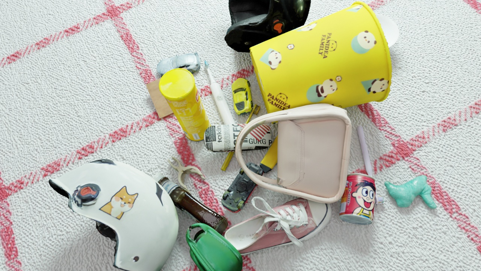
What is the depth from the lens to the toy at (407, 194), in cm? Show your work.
Edge pixels: (386, 188), (431, 188)
Actual span parallel to the image plane ≈ 9.6 cm
Span in pixels = 431 - 386 = 45 px
Focal length ≈ 340 px
Distance from the camera = focal length × actual span / span in pixels = 340 × 9.6 / 45 = 72.5 cm
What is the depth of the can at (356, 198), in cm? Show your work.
Edge pixels: (358, 173), (358, 224)
Actual span parallel to the image plane ≈ 10.7 cm
Span in pixels = 224 - 173 = 51 px
Distance from the camera = focal length × actual span / span in pixels = 340 × 10.7 / 51 = 71.3 cm
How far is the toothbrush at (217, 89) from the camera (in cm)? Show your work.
Edge pixels: (204, 61), (231, 124)
Actual span parallel to the image plane ≈ 17.7 cm
Span in pixels = √((231 - 204)² + (124 - 61)²) = 69 px
Distance from the camera = focal length × actual span / span in pixels = 340 × 17.7 / 69 = 87.2 cm
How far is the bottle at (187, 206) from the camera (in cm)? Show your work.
Edge pixels: (153, 177), (225, 229)
Actual span parallel to the image plane ≈ 19.3 cm
Span in pixels = √((225 - 153)² + (229 - 177)²) = 89 px
Distance from the camera = focal length × actual span / span in pixels = 340 × 19.3 / 89 = 73.7 cm
